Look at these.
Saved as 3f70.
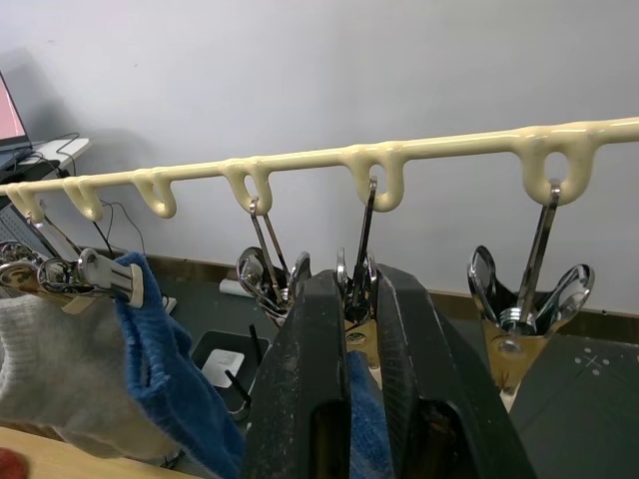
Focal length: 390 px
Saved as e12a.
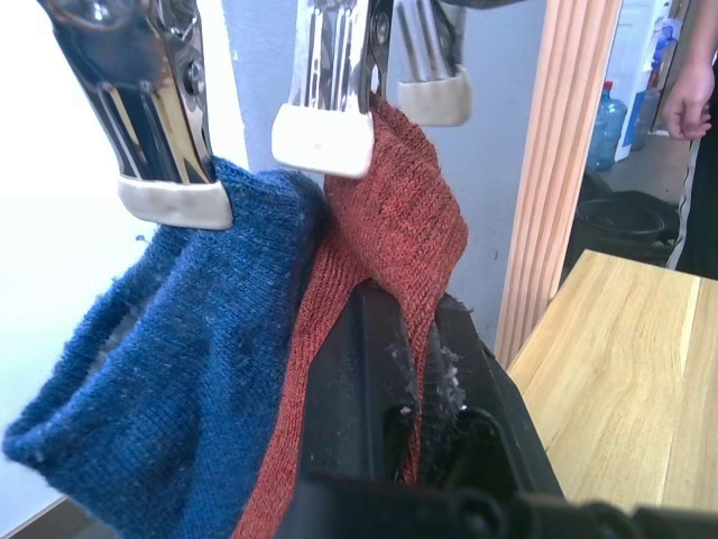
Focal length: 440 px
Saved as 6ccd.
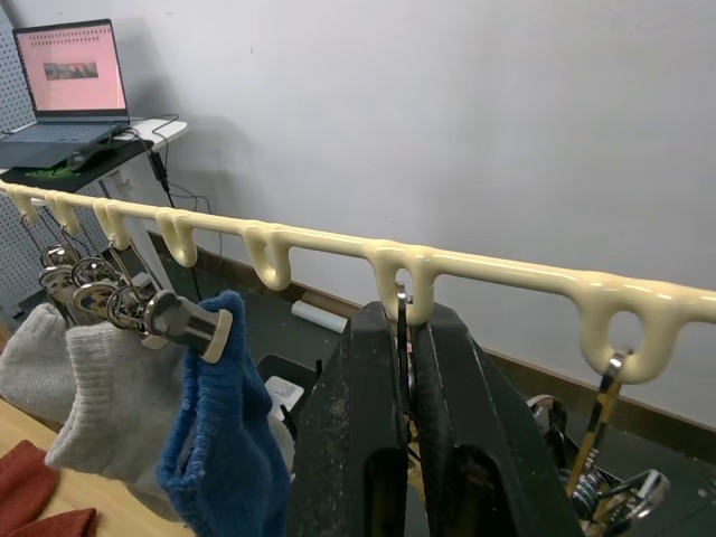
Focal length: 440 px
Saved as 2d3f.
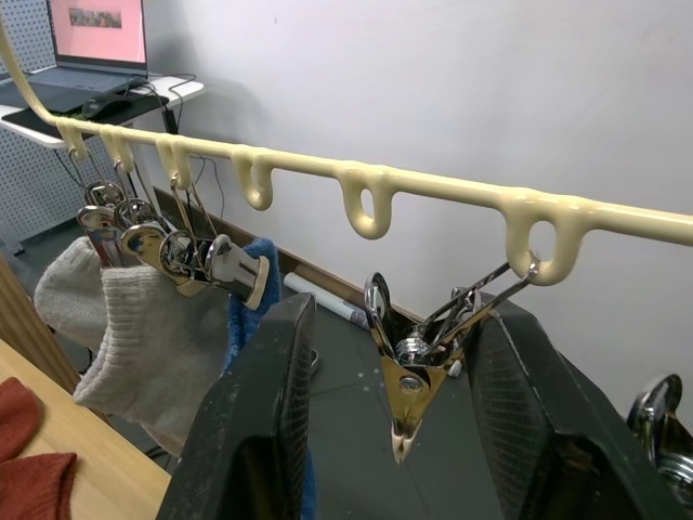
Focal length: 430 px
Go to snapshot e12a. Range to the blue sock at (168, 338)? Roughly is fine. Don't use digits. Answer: Nine centimetres.
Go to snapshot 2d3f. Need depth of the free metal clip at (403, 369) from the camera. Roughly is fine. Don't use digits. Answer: Nine centimetres.
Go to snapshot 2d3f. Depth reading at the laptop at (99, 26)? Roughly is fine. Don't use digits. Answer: One hundred ten centimetres.
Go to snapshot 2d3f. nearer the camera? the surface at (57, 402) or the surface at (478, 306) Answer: The surface at (478, 306).
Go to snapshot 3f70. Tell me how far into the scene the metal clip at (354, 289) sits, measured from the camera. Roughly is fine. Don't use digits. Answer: Eleven centimetres.
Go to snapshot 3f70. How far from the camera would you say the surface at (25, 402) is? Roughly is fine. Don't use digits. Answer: Twenty centimetres.
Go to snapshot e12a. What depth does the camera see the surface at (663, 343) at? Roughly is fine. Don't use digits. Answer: Thirty-four centimetres.
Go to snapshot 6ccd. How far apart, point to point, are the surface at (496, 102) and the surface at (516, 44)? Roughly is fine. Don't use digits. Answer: Ten centimetres.
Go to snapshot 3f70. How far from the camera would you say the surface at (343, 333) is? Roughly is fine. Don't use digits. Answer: Seven centimetres.
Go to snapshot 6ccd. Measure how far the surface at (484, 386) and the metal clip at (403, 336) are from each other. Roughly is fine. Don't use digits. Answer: Two centimetres.
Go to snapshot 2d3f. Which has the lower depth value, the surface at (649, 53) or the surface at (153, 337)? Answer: The surface at (153, 337).
